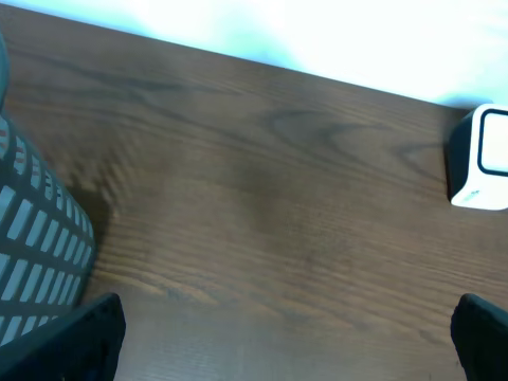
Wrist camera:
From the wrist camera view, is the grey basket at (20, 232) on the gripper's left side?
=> Yes
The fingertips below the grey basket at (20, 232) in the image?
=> Yes
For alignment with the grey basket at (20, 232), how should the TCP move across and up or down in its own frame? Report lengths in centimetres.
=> left 17.6, down 5.2
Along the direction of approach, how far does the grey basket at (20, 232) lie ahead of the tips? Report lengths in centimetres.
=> 11.9
